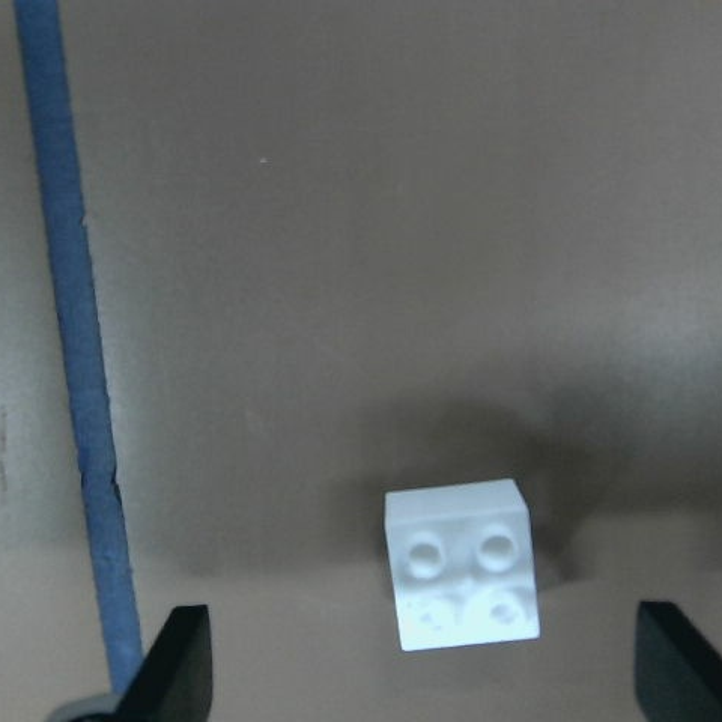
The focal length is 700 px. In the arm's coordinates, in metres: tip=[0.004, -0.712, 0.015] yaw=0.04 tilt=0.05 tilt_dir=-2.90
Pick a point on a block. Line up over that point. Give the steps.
Block: pixel (461, 540)
Going straight down, the gripper lands at: (426, 614)
Error right in the image ≈ 0.008 m
Error up in the image ≈ 0.018 m
Image right, in the arm's axes = (cos(yaw), sin(yaw)) = (cos(0.04), sin(0.04)) = (0.999, 0.040)
Image up, in the arm's axes = (-sin(yaw), cos(yaw)) = (-0.040, 0.999)
Move = error right · image right + error up · image up = 0.008 · (0.999, 0.040) + 0.018 · (-0.040, 0.999) = (0.007, 0.018) m
Target = tip + move = (0.004, -0.712) + (0.007, 0.018) = (0.011, -0.694) m
Length of the move = √(0.007² + 0.018²) = 0.019 m
Already lined up (within 0.02 m)? 0.019 < 0.02, so yes
